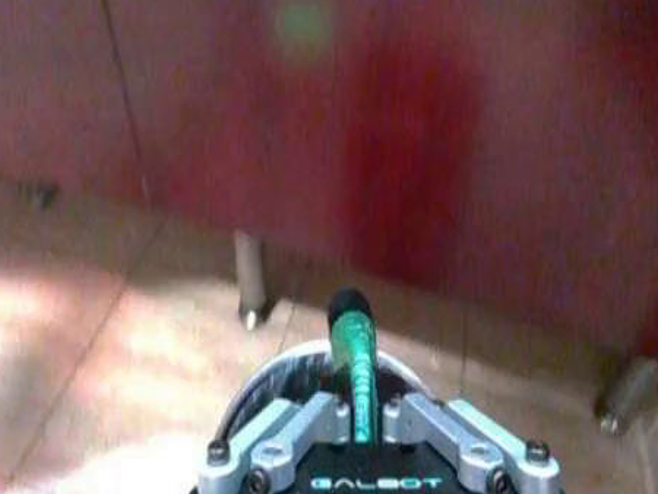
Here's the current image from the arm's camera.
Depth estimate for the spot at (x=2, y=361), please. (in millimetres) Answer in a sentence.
The spot at (x=2, y=361) appears at a camera distance of 759 mm.
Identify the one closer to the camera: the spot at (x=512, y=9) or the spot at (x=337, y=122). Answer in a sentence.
Of the two, the spot at (x=512, y=9) and the spot at (x=337, y=122), the one nearest the camera is the spot at (x=512, y=9).
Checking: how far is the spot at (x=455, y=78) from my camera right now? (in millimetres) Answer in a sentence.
Seen from the camera, the spot at (x=455, y=78) lies at a depth of 471 mm.
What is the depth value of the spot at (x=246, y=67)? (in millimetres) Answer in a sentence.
The camera sees the spot at (x=246, y=67) at a depth of 528 mm.
